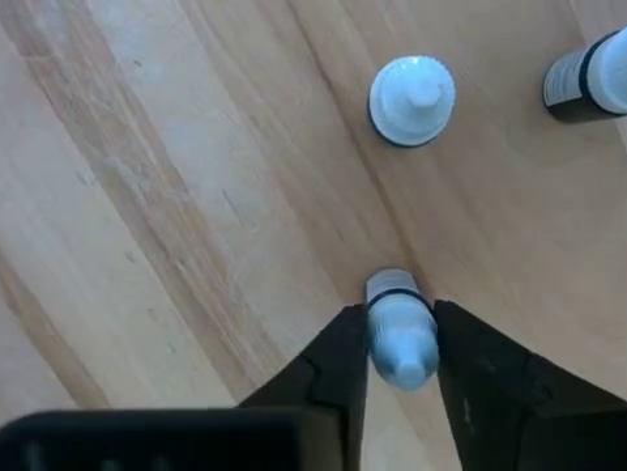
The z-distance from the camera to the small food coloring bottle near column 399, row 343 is 3.4 in.
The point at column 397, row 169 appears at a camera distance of 4.7 in.
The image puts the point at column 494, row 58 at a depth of 4.4 in.
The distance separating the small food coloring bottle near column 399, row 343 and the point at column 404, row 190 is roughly 2.0 in.
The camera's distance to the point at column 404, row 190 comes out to 4.8 in.
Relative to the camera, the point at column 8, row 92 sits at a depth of 5.0 in.
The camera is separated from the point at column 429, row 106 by 3.1 in.
